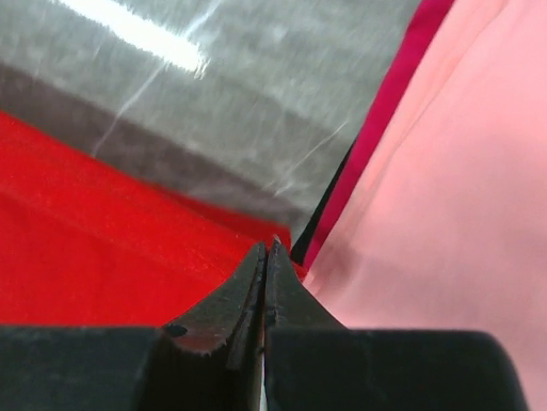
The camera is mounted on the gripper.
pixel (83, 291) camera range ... 9.6 inches
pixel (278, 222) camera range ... 9.9 inches
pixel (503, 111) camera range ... 6.5 inches
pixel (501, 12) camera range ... 6.1 inches
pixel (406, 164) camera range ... 7.0 inches
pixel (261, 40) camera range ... 9.0 inches
